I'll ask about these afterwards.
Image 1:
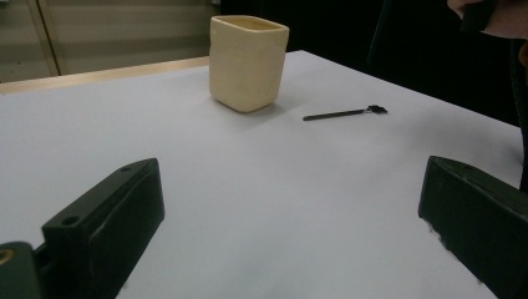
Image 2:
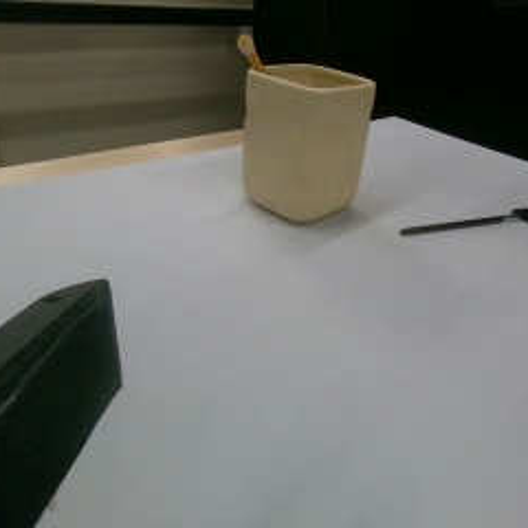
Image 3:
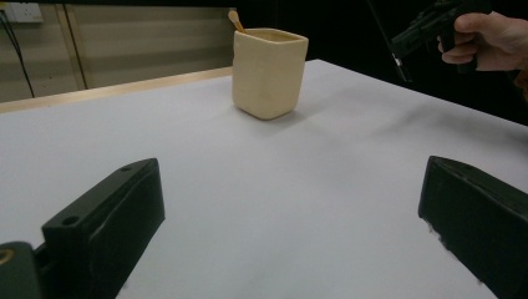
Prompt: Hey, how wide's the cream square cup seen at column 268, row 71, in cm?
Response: 9.6

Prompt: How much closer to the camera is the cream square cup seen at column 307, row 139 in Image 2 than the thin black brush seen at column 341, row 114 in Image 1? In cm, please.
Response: 6.0

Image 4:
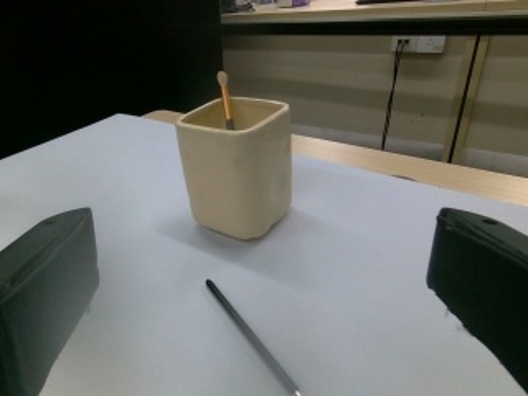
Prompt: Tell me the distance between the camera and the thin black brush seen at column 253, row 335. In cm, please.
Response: 24.2

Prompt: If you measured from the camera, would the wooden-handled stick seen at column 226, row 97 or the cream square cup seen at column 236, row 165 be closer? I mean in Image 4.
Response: cream square cup

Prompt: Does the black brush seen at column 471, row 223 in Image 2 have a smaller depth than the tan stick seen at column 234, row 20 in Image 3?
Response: no

